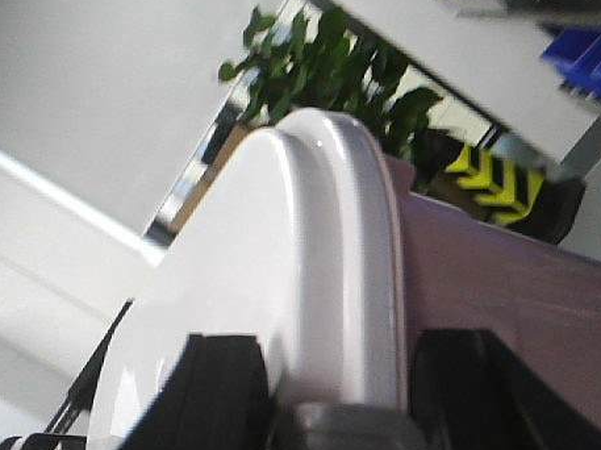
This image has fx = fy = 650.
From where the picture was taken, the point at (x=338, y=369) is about 10.9 cm away.
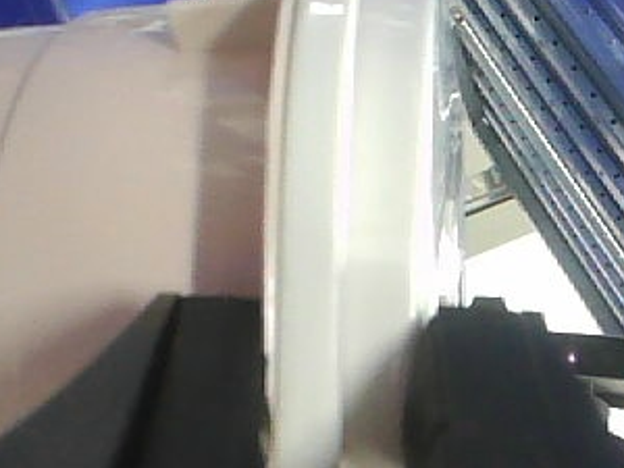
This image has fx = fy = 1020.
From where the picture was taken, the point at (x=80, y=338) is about 12.2 cm away.
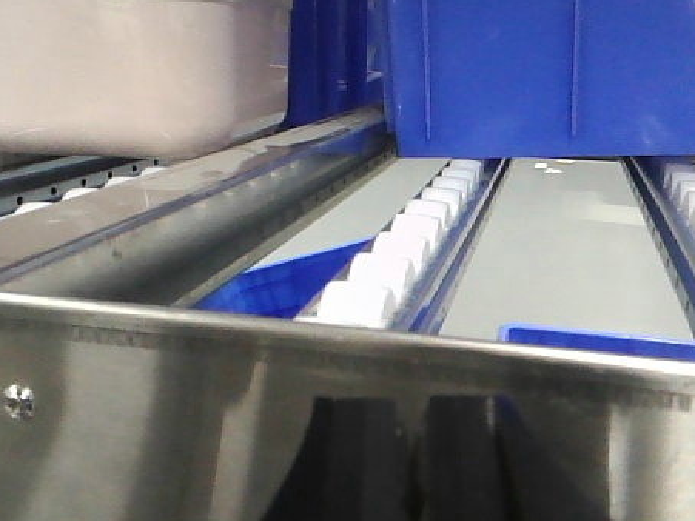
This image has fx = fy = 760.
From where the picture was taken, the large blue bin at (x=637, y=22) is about 45.7 cm away.
